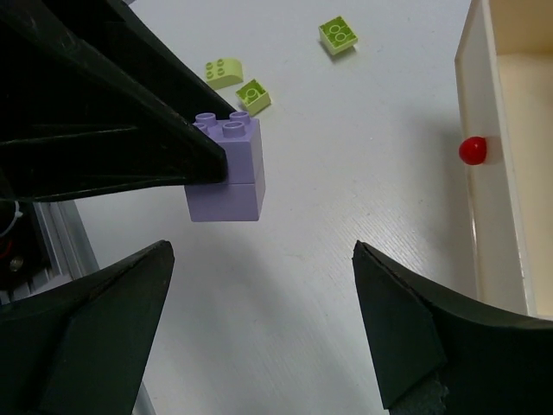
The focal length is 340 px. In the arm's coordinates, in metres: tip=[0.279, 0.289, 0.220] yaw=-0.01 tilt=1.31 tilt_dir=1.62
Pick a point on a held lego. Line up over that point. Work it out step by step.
Held lego: pixel (235, 197)
Where the gripper would land: (319, 311)
Error right in the picture ~ -0.009 m
Error up in the picture ~ 0.021 m
Picture right, in the arm's axes = (cos(yaw), sin(yaw)) = (cos(-0.01), sin(-0.01)) = (1.000, -0.010)
Picture up, in the arm's axes = (-sin(yaw), cos(yaw)) = (0.010, 1.000)
Move = error right * picture right + error up * picture up = -0.009 * (1.000, -0.010) + 0.021 * (0.010, 1.000) = (-0.009, 0.021) m
Target = tip + move = (0.279, 0.289) + (-0.009, 0.021) = (0.270, 0.310) m
Length of the move = sqrt((-0.009)**2 + 0.021**2) = 0.023 m
Lined up before moving (within 0.02 m)? 0.023 >= 0.02, so no
